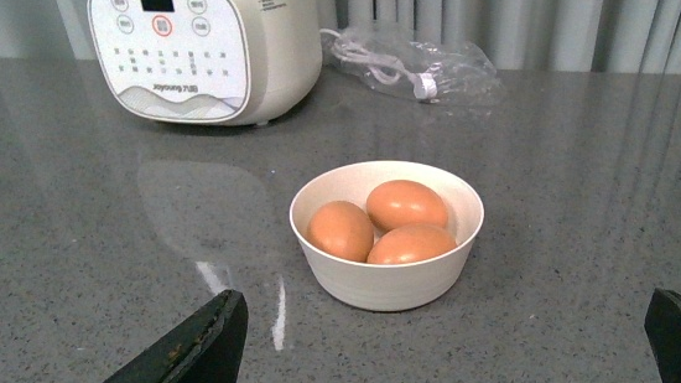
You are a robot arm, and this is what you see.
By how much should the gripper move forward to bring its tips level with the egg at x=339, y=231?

6.5 inches

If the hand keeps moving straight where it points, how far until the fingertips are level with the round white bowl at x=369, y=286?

5.2 inches

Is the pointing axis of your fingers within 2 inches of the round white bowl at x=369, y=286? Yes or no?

No

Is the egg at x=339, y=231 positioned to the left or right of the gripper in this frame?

Left

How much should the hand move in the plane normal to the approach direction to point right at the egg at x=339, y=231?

1.7 inches left, 3.8 inches down

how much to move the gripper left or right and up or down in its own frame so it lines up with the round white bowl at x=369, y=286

0.9 inches left, 4.3 inches down

